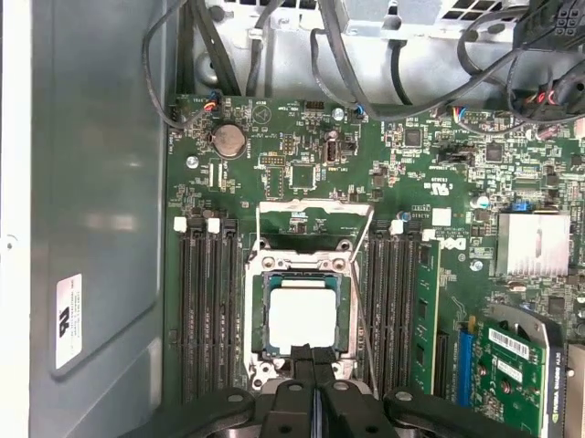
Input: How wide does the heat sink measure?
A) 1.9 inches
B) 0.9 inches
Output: A
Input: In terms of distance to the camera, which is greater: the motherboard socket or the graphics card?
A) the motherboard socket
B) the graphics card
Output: A
